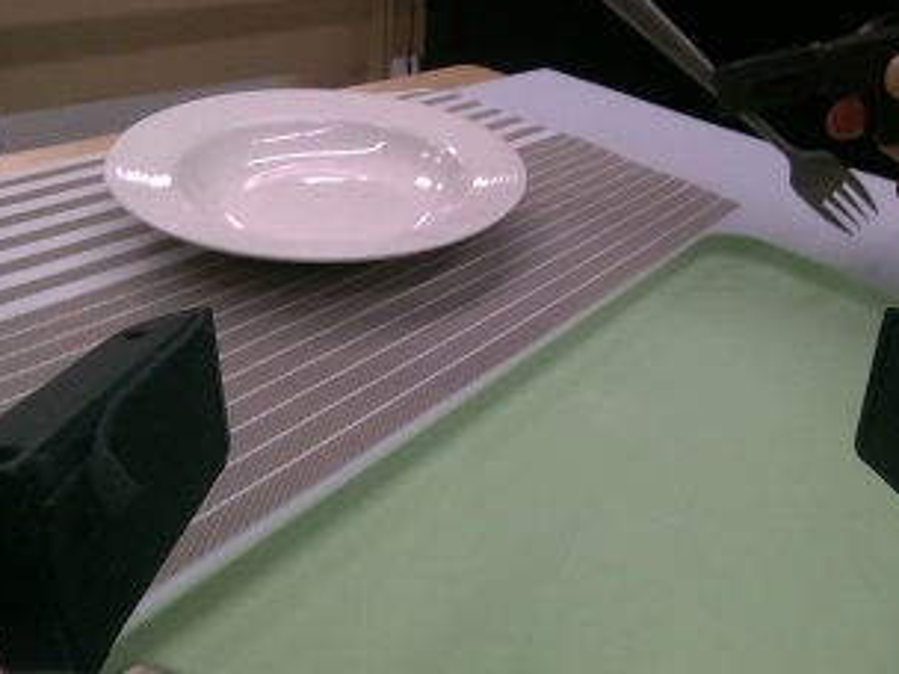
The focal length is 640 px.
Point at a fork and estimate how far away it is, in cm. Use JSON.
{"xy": [826, 184], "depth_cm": 31.3}
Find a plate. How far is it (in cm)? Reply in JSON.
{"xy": [279, 175], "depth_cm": 37.8}
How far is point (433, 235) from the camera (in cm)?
29.3
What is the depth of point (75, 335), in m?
0.259
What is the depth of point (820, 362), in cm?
29.3
